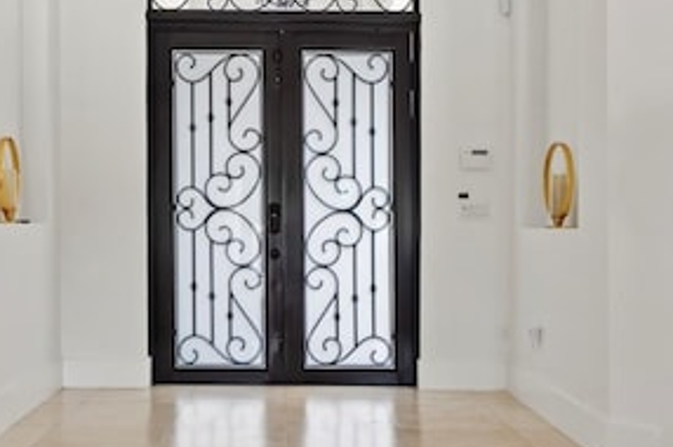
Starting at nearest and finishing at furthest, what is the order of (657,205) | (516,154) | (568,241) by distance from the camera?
(657,205), (568,241), (516,154)

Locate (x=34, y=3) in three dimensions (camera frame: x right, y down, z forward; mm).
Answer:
(-1559, -1133, 5933)

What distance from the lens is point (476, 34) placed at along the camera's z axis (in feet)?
21.1

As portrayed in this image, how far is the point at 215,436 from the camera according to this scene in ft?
16.9

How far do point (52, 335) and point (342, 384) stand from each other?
160 cm

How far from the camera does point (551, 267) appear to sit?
5.60 meters

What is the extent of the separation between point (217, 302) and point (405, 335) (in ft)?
3.46

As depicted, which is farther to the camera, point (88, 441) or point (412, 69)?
point (412, 69)

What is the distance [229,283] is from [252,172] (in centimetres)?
63

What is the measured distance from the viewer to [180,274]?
6529 mm

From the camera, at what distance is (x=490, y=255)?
21.3 ft

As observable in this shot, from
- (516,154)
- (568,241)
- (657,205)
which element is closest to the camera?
(657,205)

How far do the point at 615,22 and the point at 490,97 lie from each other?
72.8 inches

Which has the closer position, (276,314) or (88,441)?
(88,441)

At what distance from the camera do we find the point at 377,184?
6.56 metres

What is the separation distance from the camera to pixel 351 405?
19.5 feet

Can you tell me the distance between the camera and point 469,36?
254 inches

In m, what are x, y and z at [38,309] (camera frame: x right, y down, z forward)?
(-1.50, 0.43, 5.90)

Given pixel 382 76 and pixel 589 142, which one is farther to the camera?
pixel 382 76

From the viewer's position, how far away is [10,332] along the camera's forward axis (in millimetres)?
5390

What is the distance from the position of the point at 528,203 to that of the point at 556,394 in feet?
3.75

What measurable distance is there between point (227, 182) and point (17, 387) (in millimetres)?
1674

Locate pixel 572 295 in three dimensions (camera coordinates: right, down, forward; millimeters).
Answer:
(1043, 312, 5279)
